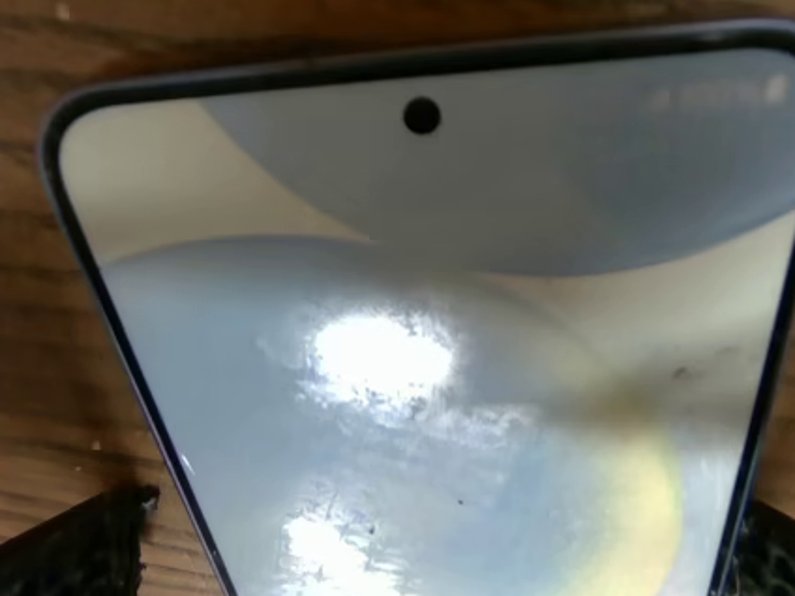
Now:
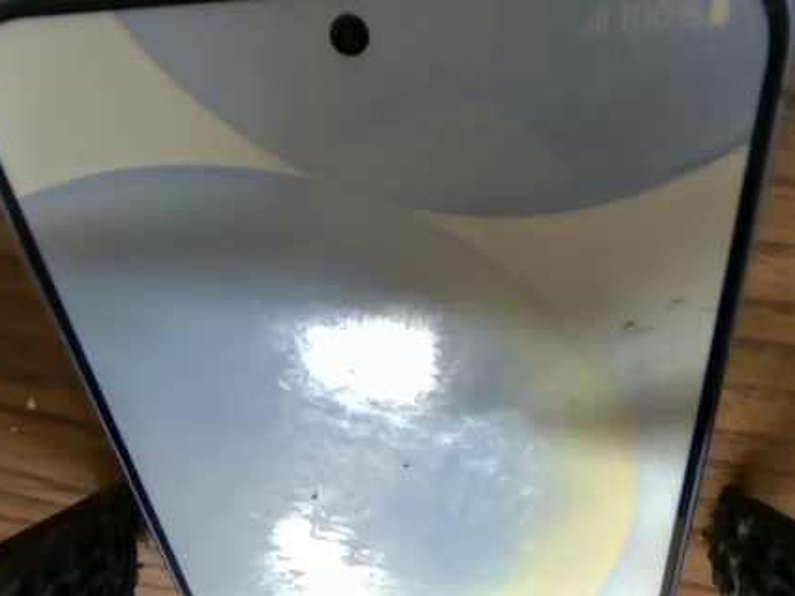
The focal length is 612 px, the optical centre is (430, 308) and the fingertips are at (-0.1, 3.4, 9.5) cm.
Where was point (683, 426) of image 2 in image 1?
[730, 458]
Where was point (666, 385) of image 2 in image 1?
[715, 421]
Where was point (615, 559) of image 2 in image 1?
[661, 583]
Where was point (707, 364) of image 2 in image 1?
[751, 400]
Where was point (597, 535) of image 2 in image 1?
[640, 556]
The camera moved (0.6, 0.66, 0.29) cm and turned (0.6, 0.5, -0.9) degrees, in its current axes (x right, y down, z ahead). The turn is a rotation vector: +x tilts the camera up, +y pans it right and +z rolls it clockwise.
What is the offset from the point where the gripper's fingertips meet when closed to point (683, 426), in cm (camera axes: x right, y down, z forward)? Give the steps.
Match in image 1: (730, 458)
Lens distortion: small
With the camera's turn undone = (730, 458) rotated by (-0.6, -0.5, 0.9) degrees = (722, 469)
Disparity in y = 469 − 426 = 43 px
Pixels from centre = 469 − 308 = 161 px
Depth = (focal length × move down − pixels from centre × move ahead) ÷ disparity = (612 × 0.66 − 161 × 0.29) ÷ 43 = (403.92 − 46.69) ÷ 43 = 357.23 ÷ 43 = 8.3 cm
Right of the camera = (x − centre x) × depth ÷ focal length = (683 − 430) × 8.3 ÷ 612 = 3.4 cm
Down from the camera = (y − centre y) × depth ÷ focal length = (426 − 308) × 8.3 ÷ 612 = 1.6 cm
From the fingertips = (right, down, depth) − fingertips = (3.4, 1.6, 8.3) − (-0.1, 3.4, 9.5) = (3.5, -1.8, -1.2) cm
Between the fingers? no
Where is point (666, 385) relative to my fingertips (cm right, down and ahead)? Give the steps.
Match in image 1: (715, 421)
Lens distortion: small
With the camera's turn undone = (715, 421) rotated by (-0.6, -0.5, 0.9) degrees = (707, 432)
Disparity in y = 432 − 385 = 47 px
Pixels from centre = 432 − 308 = 124 px
Depth = (focal length × move down − pixels from centre × move ahead) ÷ disparity = (612 × 0.66 − 124 × 0.29) ÷ 47 = (403.92 − 35.96) ÷ 47 = 367.96 ÷ 47 = 7.8 cm
Right of the camera = (x − centre x) × depth ÷ focal length = (666 − 430) × 7.8 ÷ 612 = 3.0 cm
Down from the camera = (y − centre y) × depth ÷ focal length = (385 − 308) × 7.8 ÷ 612 = 1.0 cm
From the fingertips = (right, down, depth) − fingertips = (3.0, 1.0, 7.8) − (-0.1, 3.4, 9.5) = (3.1, -2.4, -1.7) cm
Between the fingers? no
